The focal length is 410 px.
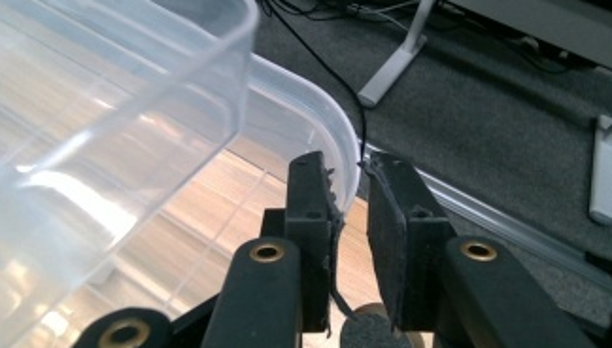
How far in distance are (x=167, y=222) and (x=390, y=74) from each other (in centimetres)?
125.8

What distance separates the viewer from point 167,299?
0.754 ft

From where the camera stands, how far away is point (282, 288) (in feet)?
0.21

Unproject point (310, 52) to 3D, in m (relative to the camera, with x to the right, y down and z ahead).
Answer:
(0.017, -0.439, 1.459)

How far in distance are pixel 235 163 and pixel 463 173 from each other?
1057mm

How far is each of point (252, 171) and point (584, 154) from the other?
1.43 m

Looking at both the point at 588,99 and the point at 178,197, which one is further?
the point at 588,99

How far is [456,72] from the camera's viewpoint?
4.944 feet

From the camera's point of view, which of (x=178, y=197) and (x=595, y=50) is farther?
(x=595, y=50)

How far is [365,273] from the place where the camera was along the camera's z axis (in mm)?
257

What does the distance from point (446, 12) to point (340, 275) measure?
1.73 meters

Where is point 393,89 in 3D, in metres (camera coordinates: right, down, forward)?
(0.302, -0.290, 1.396)

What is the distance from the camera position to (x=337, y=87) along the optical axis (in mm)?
1364

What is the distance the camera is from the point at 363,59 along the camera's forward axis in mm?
1481

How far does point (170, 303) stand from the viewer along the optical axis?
0.23 m

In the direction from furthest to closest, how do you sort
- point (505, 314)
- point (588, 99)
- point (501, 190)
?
point (588, 99) → point (501, 190) → point (505, 314)

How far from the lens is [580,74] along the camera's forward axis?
63.86 inches
